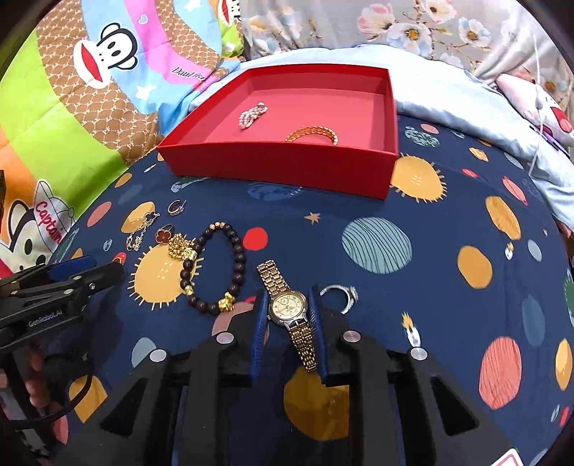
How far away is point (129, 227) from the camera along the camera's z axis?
0.196 m

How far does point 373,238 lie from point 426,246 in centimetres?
4.2

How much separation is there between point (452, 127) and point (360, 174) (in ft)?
0.921

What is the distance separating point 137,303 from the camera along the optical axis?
0.138 m

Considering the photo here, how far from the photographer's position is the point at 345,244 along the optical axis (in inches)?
5.81

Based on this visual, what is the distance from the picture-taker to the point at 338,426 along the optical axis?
7.9 centimetres

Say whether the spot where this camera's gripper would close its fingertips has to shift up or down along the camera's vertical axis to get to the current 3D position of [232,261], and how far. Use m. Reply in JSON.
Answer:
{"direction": "up", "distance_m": 0.022}

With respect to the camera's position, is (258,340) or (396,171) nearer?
(258,340)

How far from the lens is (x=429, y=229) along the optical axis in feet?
0.479

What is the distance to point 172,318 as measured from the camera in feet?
0.423

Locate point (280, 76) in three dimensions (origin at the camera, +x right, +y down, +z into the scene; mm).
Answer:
(-14, -282, 305)

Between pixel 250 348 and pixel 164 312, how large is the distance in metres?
0.094

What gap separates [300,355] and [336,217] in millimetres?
102

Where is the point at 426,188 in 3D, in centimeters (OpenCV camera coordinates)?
(12.9, -4.9, 17.4)

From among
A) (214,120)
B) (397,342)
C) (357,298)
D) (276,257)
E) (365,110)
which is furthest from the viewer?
(214,120)

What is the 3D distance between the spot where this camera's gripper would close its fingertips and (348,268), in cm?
4.3

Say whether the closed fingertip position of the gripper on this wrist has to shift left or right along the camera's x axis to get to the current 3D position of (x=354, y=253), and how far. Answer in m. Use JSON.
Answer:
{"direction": "right", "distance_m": 0.043}

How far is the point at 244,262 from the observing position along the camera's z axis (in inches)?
5.96

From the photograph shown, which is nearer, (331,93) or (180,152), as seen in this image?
(180,152)

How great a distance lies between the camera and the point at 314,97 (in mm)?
290

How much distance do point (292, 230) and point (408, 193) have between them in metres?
0.109

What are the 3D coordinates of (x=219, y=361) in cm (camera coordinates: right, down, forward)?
(-2.3, 4.1, 6.5)

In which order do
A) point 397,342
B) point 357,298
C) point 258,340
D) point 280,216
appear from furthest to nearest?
point 280,216, point 357,298, point 397,342, point 258,340

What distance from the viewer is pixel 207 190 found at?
0.208 metres

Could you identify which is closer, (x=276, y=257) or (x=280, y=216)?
(x=276, y=257)

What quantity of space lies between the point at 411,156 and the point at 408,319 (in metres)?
0.178

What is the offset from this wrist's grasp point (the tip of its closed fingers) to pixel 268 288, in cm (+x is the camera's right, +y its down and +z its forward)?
(-1.3, -0.8, 0.4)
